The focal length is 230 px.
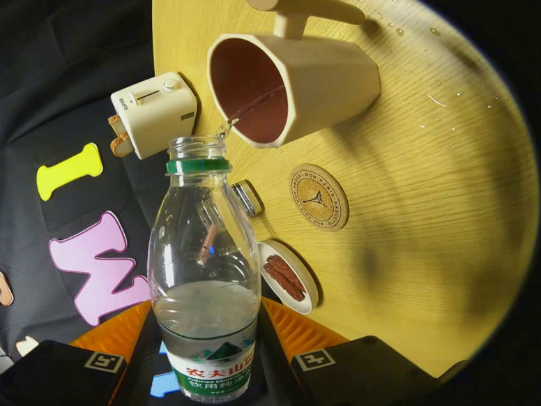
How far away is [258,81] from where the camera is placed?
0.148 metres

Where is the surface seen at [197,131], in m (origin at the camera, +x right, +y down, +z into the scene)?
(-0.160, -0.191, 0.483)

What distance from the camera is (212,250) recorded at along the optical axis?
0.094 m

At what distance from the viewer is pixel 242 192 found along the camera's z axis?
1.356ft

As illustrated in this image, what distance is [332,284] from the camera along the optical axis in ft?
1.213

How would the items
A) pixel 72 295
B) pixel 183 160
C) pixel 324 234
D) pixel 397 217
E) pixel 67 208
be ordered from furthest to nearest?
pixel 67 208, pixel 72 295, pixel 324 234, pixel 397 217, pixel 183 160

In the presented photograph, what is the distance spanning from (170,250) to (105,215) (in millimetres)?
628

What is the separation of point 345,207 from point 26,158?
1069 mm

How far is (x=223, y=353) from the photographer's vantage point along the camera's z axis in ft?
0.301

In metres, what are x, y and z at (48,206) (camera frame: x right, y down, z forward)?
(-0.714, 0.007, 0.485)

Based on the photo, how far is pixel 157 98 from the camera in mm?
340

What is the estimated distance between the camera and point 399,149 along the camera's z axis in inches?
6.67

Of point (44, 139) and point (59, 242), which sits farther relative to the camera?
point (44, 139)

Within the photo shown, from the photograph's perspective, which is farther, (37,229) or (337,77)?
(37,229)

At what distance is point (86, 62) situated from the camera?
488 millimetres

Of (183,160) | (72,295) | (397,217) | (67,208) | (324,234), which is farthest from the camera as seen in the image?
(67,208)

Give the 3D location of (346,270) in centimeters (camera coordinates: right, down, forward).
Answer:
(12.0, 11.3, 32.1)

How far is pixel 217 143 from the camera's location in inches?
4.07

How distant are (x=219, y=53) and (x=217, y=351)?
0.198 m

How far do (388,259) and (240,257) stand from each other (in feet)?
0.707

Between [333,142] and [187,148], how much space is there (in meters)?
0.171

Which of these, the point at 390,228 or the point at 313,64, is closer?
the point at 313,64

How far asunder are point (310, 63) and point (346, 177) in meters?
0.164
